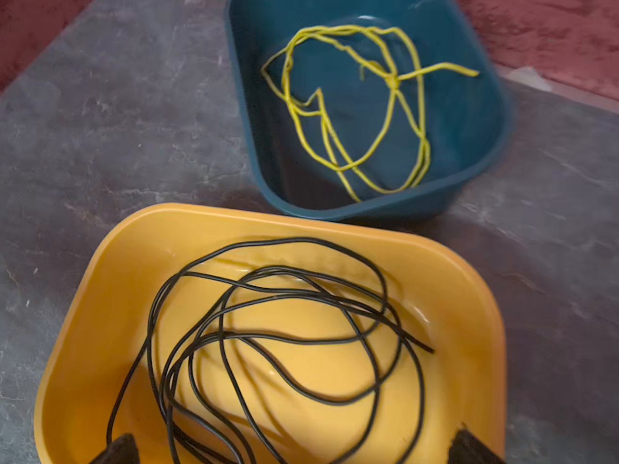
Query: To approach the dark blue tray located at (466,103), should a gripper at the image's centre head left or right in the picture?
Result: right
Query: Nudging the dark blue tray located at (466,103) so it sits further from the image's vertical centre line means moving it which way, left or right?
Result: right
